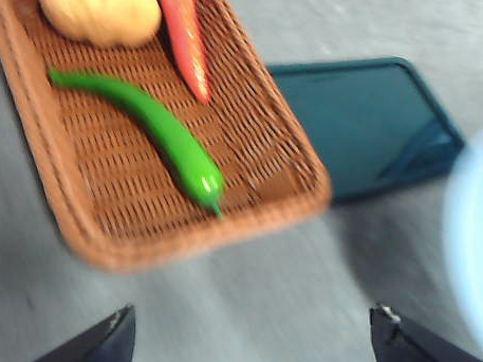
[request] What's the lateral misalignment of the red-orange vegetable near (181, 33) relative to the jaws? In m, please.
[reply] 0.062 metres to the left to line up with the red-orange vegetable near (181, 33).
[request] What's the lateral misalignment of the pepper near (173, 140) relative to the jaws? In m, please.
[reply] 0.061 metres to the left to line up with the pepper near (173, 140).
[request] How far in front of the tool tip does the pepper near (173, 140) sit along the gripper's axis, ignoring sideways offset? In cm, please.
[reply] Estimated 24.4 centimetres.
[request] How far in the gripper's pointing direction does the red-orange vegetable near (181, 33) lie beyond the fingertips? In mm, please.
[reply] 318 millimetres ahead.
